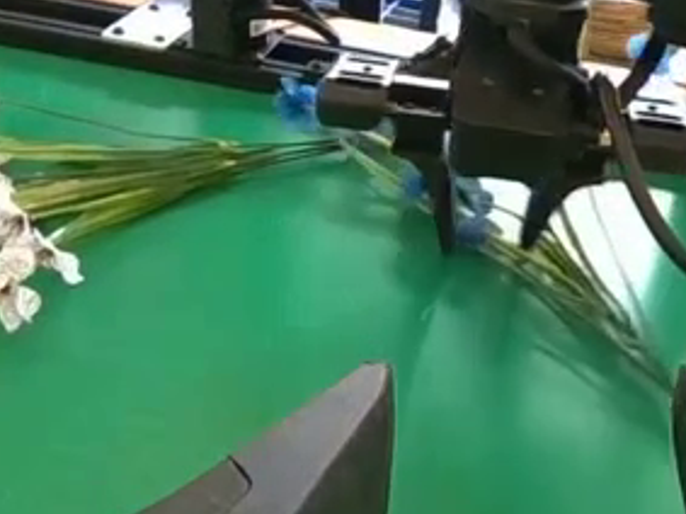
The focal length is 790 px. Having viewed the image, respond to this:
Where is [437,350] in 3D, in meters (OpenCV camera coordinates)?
(0.046, 0.045, 0.374)

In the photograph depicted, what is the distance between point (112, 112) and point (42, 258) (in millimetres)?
177

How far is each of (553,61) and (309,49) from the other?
303 millimetres

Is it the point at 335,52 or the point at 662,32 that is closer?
the point at 662,32

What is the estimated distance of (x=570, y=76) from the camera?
1.071 feet

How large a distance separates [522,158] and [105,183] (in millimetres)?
231

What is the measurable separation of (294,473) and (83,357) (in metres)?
0.300

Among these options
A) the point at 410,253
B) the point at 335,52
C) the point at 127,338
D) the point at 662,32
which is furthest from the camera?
the point at 335,52

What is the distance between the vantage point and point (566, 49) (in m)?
0.331

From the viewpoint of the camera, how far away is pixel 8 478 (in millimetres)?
300

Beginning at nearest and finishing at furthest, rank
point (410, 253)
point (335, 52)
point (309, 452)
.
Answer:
point (309, 452) → point (410, 253) → point (335, 52)

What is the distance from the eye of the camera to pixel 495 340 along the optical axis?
38.2cm

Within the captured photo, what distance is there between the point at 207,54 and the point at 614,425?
0.391 metres

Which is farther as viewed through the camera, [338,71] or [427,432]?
[338,71]

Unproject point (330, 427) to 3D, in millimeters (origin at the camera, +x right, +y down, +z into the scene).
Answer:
(-1, 18, 85)

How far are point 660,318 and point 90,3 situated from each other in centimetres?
49.1

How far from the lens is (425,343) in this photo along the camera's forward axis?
1.235 ft

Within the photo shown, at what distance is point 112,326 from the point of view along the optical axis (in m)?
0.371

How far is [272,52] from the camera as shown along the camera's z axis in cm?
59.6

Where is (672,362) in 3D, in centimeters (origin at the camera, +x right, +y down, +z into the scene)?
(16.6, 5.3, 37.7)

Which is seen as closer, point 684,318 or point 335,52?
point 684,318

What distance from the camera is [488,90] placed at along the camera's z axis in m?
0.336

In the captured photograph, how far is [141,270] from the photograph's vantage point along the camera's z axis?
0.405 m
